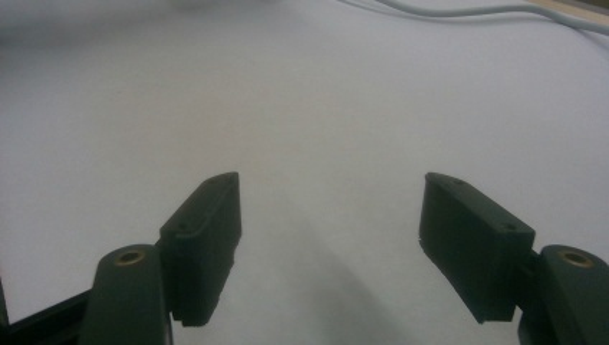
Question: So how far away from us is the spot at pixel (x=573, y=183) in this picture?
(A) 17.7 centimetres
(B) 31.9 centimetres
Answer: (A)

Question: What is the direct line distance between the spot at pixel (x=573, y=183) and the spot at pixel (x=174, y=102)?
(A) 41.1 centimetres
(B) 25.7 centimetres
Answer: (B)

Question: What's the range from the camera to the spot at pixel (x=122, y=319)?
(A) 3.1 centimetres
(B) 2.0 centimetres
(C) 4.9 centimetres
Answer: (C)

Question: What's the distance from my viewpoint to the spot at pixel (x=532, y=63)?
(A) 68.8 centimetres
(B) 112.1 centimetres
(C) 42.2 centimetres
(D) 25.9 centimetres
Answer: (D)

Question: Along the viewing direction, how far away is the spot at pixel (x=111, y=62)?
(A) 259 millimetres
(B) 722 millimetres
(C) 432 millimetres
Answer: (A)

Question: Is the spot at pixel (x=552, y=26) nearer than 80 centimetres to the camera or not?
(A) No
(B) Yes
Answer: (B)

